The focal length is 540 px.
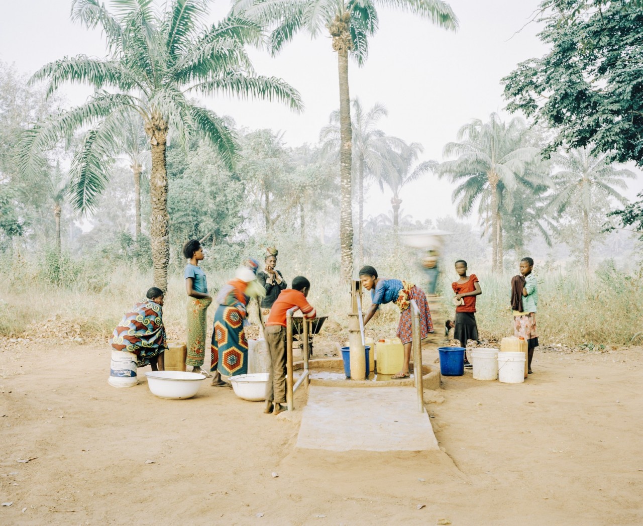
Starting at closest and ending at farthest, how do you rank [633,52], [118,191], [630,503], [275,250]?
1. [630,503]
2. [275,250]
3. [633,52]
4. [118,191]

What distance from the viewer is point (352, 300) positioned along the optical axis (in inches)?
241

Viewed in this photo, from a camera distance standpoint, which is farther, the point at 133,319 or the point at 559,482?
the point at 133,319

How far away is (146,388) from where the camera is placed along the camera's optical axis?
22.2 ft

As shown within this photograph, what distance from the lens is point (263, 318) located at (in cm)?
916

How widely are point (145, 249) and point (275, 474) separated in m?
19.4

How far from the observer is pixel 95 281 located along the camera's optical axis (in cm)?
1540

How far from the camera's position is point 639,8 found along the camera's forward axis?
10203mm

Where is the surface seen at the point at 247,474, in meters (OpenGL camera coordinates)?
(-0.55, -1.57, -3.99)

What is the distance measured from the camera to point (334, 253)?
30188mm

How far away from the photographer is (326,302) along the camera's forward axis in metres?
13.4

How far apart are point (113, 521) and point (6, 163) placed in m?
22.4

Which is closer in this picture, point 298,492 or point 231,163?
point 298,492

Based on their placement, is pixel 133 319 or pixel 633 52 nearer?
pixel 133 319

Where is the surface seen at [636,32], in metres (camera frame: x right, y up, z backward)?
(6.28, 4.59, -10.73)

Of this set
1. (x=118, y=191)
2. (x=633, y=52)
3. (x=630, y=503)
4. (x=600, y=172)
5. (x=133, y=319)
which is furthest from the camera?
(x=118, y=191)

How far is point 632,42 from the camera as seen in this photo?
10945 millimetres

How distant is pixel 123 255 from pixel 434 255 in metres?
16.9

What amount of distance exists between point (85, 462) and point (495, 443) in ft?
11.0

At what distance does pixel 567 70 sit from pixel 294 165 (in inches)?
965

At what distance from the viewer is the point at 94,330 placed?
36.7 ft

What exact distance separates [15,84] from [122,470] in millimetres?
24498

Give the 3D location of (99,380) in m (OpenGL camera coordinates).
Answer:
(-2.97, -1.57, -7.19)
